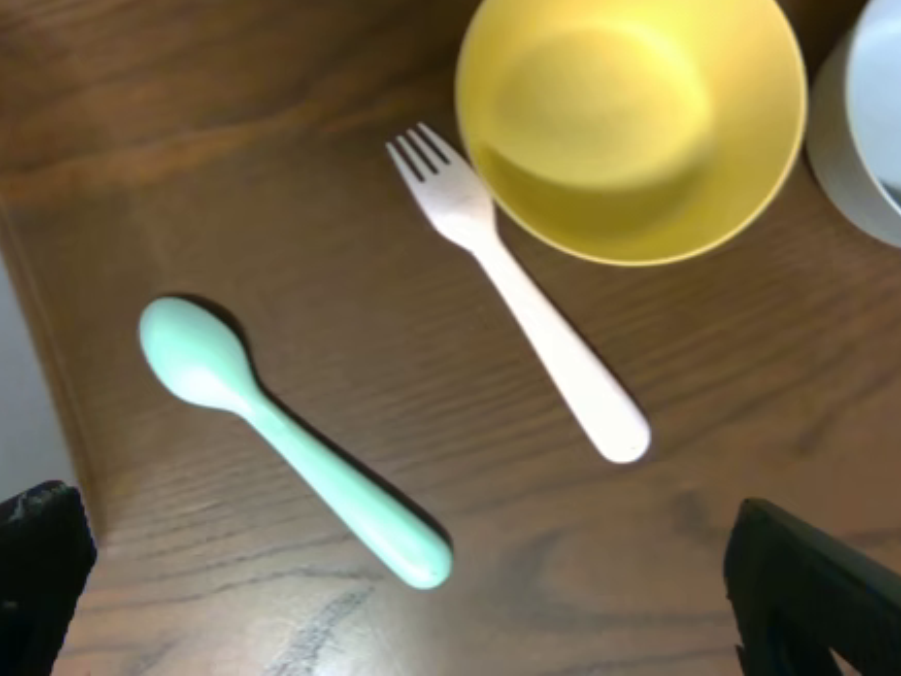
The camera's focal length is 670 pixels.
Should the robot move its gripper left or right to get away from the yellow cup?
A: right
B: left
B
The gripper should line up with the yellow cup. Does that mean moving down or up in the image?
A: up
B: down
A
